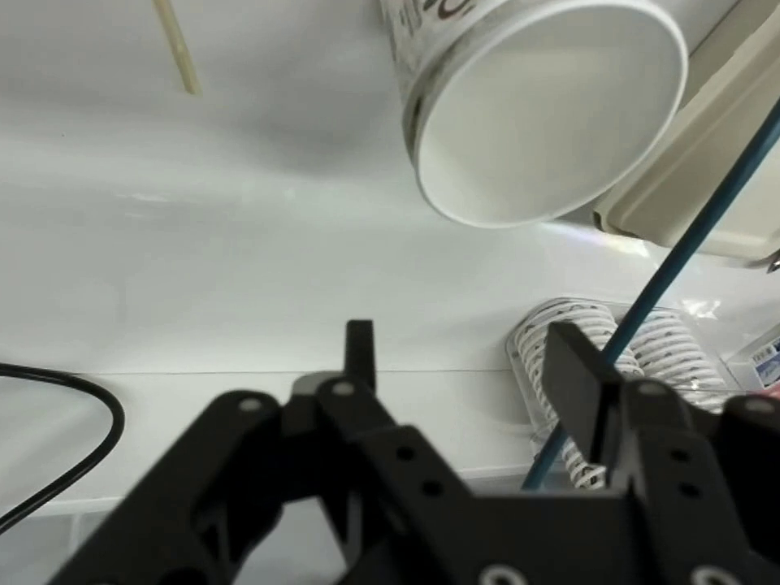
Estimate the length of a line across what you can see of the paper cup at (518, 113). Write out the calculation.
True size ≈ 8.2 cm
Endpoints: (404, 113), (673, 113)
Size in pixels = 673 - 404 = 269 px
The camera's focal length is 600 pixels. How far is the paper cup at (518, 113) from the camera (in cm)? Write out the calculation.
Distance from the camera = focal length * true size / size in pixels = 600 * 8.2 / 269 = 18.3 cm
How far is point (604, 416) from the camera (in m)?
0.13
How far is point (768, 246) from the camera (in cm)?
37.2
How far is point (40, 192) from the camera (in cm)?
32.0
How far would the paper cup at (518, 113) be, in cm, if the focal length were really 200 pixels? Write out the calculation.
Distance from the camera = focal length * true size / size in pixels = 200 * 8.2 / 269 = 6.1 cm
